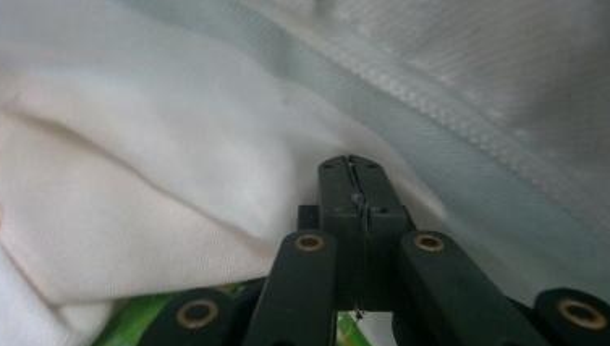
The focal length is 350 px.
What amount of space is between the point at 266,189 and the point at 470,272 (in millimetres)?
53

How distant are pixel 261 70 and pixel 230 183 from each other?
0.100 feet

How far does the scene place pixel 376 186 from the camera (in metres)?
0.081

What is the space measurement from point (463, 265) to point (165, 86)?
82mm

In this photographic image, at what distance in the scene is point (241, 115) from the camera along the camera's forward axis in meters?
0.091

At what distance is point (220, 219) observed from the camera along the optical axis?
0.096 meters

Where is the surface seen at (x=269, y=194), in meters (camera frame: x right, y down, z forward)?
(-0.009, 0.006, 0.094)

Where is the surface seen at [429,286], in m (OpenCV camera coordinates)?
(0.022, 0.020, 0.062)

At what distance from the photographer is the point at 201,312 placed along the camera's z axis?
5.8cm

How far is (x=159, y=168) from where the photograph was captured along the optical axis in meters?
0.095

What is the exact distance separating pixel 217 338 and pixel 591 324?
5.7 centimetres

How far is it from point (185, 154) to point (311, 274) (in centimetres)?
5.1

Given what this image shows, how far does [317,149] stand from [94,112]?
2.41 inches

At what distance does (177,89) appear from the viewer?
9.2 cm

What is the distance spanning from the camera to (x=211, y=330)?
0.175 feet

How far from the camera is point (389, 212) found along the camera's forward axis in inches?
2.88

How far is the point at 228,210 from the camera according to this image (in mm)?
95

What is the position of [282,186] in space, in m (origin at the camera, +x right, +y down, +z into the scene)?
(-0.006, 0.004, 0.094)
